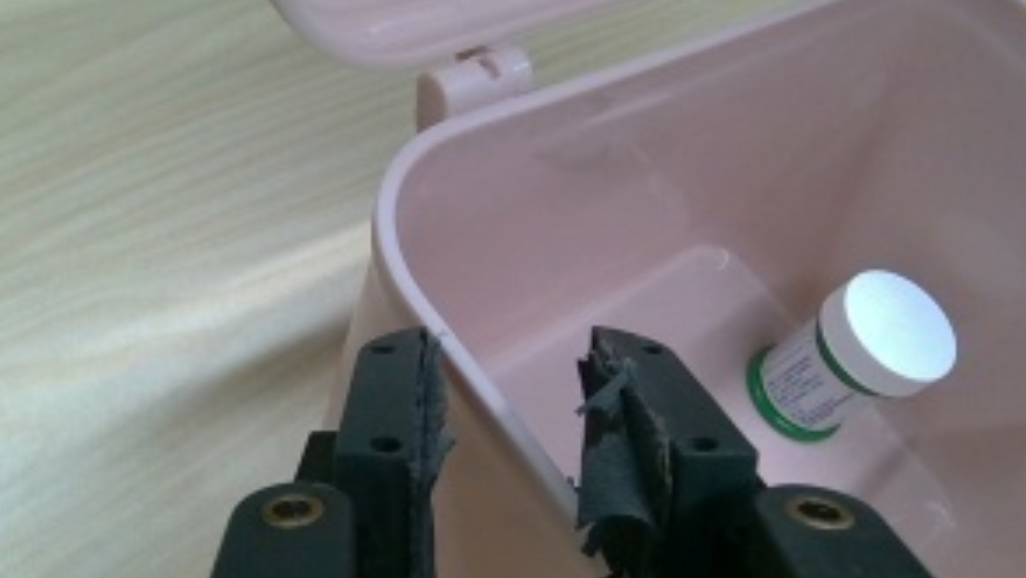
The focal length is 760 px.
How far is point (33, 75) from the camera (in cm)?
26.3
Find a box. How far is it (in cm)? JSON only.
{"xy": [891, 131], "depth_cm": 24.6}
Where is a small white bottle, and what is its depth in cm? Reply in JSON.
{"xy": [870, 352], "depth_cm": 23.1}
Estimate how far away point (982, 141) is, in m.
0.226
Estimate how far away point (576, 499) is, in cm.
8.5
